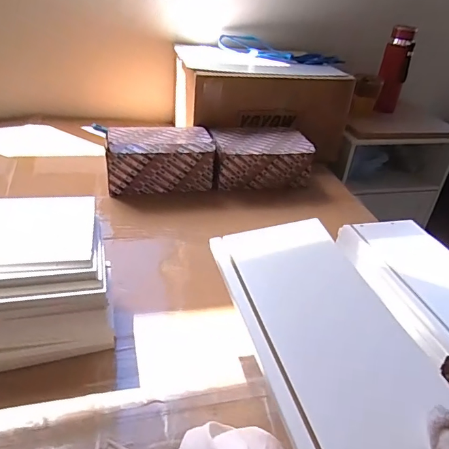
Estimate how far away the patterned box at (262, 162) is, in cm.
106.1
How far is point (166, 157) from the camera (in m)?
0.94
